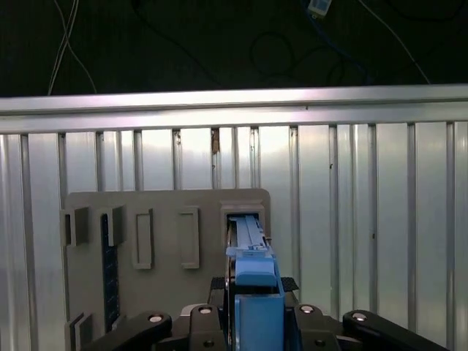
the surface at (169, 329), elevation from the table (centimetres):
19.5
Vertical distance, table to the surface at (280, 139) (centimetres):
0.0
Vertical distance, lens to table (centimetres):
29.7
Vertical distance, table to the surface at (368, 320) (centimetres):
19.2
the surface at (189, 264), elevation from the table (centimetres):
2.0
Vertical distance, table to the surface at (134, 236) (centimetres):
1.8
